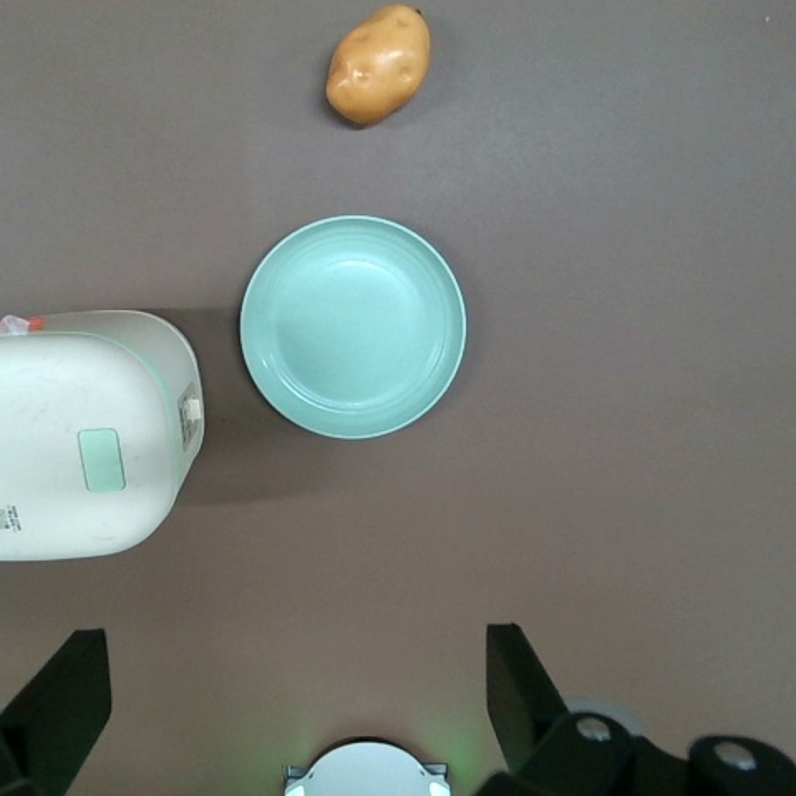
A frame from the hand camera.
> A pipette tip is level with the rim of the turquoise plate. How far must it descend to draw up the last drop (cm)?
1.6
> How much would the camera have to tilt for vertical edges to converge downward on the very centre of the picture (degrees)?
17
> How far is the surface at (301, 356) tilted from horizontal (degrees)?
1
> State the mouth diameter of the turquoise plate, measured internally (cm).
18.6
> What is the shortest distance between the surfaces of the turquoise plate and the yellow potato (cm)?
7.3
